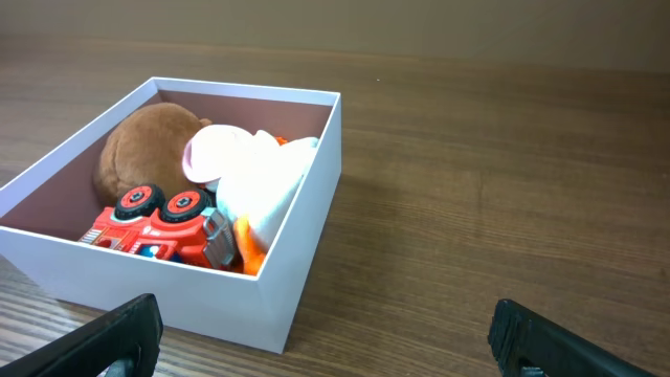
- Pixel <582, 151> or pixel <319, 34>, which one's closer?
= pixel <582, 151>
- Please tell me the depth of pixel <342, 42> as seen from the camera. Report lengths in centimeters.
= 58.7
- Depth estimate for pixel <447, 265>, please. Report lengths in centimeters.
= 27.2
- What's the distance from my viewpoint to pixel <617, 235> in centimeters?
= 29.1
- What's the as-the-crow-flies distance from pixel <652, 85> to pixel <447, 265> in centimeters?
= 46.8
- How far from the camera would you say pixel <652, 85> is in centimeters?
= 48.0
- What's the camera depth reading for pixel <153, 278> in centimeters?
= 18.4
